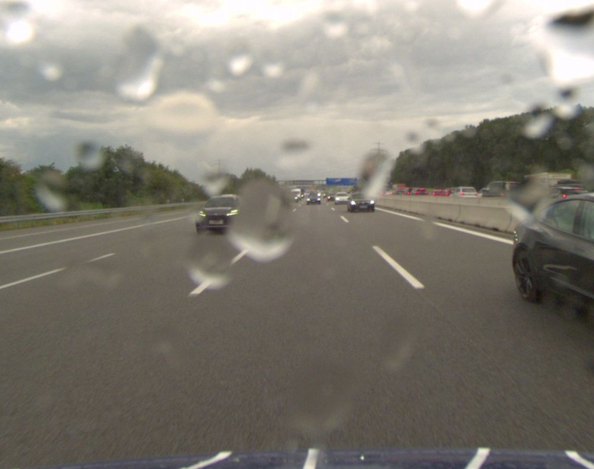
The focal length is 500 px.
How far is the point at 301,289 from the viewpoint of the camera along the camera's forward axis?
8718mm

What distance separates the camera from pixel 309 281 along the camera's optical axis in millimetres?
9429

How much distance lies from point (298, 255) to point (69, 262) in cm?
610

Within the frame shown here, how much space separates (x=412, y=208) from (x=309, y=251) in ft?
69.4

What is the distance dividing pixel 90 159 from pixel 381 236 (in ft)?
196

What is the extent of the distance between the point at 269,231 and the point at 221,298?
13542mm

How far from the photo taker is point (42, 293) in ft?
30.3

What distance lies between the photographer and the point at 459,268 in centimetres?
955

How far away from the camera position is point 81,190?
67885 millimetres

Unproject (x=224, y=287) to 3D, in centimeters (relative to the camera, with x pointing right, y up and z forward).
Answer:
(-128, -93, 914)

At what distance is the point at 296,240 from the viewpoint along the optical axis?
17.1 meters

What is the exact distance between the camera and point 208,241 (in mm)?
18099

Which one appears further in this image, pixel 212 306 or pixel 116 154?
pixel 116 154

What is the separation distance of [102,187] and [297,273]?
6124 centimetres

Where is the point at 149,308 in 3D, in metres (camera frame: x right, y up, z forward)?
(-2.20, -1.08, 7.76)

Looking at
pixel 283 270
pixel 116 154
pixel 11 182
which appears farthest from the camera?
pixel 116 154

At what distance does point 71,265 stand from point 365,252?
24.5ft

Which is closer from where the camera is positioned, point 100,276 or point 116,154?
point 100,276

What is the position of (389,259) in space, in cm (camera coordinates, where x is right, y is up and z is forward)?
(221, -56, 1187)

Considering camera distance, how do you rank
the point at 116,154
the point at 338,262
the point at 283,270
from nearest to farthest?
the point at 283,270
the point at 338,262
the point at 116,154

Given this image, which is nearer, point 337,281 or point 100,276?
point 337,281

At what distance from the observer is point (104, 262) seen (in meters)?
13.3

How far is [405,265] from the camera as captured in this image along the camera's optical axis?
10746 mm
